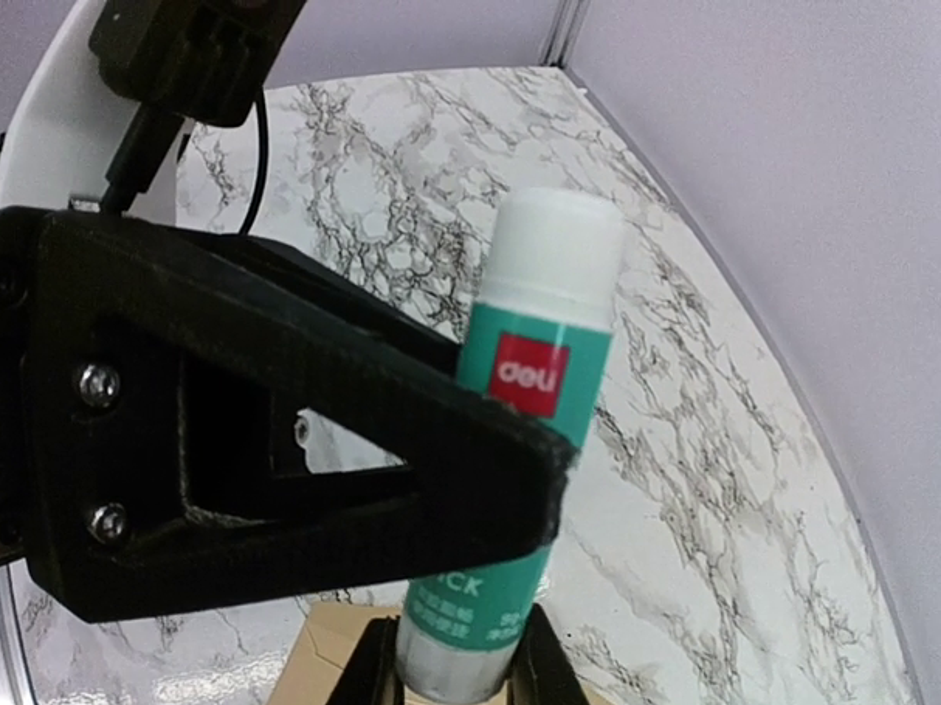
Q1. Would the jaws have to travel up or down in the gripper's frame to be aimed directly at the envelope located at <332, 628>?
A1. Down

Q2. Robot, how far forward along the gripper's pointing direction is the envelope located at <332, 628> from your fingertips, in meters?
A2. ~0.145m

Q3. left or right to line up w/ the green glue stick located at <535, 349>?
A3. Right

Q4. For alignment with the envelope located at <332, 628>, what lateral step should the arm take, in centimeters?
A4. 6.4cm to the left

